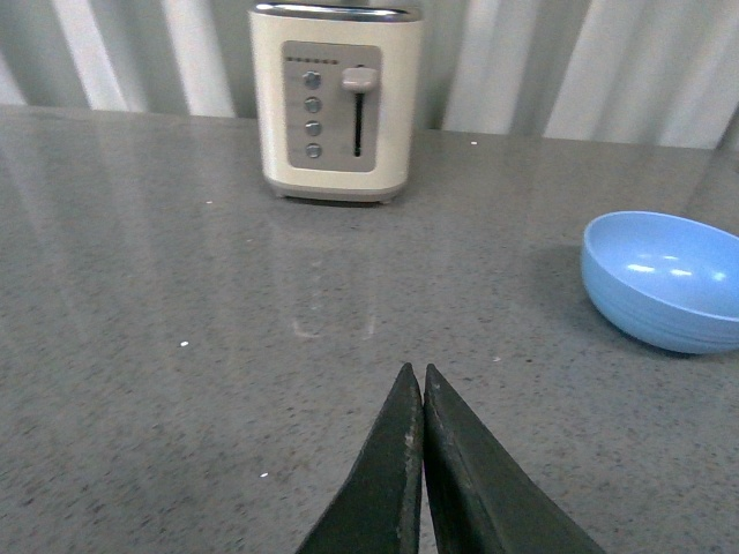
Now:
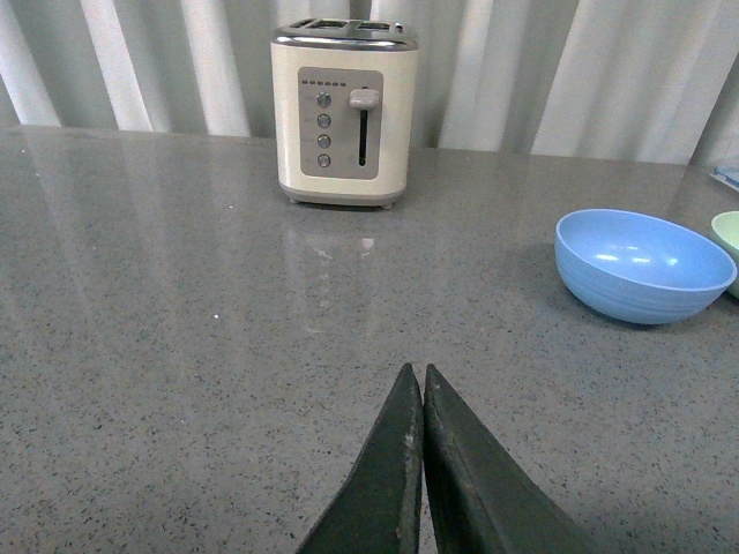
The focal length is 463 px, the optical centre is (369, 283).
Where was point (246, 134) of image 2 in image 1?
[231, 115]
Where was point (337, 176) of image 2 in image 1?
[329, 168]
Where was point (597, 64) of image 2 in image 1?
[621, 36]
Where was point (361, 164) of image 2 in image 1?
[357, 155]
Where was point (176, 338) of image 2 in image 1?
[134, 374]
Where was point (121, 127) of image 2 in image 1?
[93, 106]
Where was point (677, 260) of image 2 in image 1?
[725, 275]
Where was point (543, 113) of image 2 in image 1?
[558, 92]
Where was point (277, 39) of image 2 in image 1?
[257, 7]
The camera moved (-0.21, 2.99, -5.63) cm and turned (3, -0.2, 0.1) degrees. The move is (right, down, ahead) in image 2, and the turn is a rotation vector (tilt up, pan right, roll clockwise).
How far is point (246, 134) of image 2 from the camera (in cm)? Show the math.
Same point in image 1: (231, 115)
Lens distortion: small
Corrected for the turn = (231, 115) rotated by (-3, 0.2, -0.1) degrees = (235, 142)
Parallax in x = 235 - 246 = -11 px
Pixels from centre = 235 - 369 = -134 px
Depth = (focal length × move right - pixels from centre × move ahead) / parallax = (463 × (-0.21) - (-134) × (-5.63)) / (-11) = (-97.23 - 754.42) / (-11) = -851.65 / (-11) = 77.4 cm
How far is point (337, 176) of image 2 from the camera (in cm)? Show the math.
Same point in image 1: (329, 168)
Lens distortion: small
Corrected for the turn = (329, 168) rotated by (-3, 0.2, -0.1) degrees = (331, 194)
Parallax in y = 194 - 176 = 18 px
Pixels from centre = 194 - 283 = -89 px
Depth = (focal length × move down - pixels from centre × move ahead) / parallax = (463 × 2.99 - (-89) × (-5.63)) / 18 = (1384.37 - 501.07) / 18 = 883.3 / 18 = 49.1 cm
